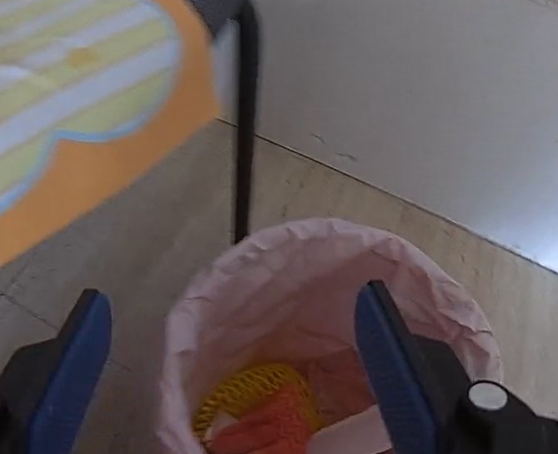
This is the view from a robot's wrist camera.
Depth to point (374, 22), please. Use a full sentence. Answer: Point (374, 22) lies at roughly 63.5 centimeters from the camera.
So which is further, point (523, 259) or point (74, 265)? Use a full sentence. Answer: Out of point (523, 259) and point (74, 265), the one further from the camera is point (523, 259).
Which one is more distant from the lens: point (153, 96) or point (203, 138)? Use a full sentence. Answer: Comparing point (203, 138) and point (153, 96), the more distant object is point (203, 138).
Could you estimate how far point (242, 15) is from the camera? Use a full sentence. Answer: Along the camera's viewing axis, point (242, 15) is 33.6 centimeters out.
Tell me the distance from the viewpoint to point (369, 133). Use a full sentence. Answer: Along the camera's viewing axis, point (369, 133) is 77.6 centimeters out.
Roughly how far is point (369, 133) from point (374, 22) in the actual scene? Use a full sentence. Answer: The actual distance between point (369, 133) and point (374, 22) is close to 18.8 centimeters.
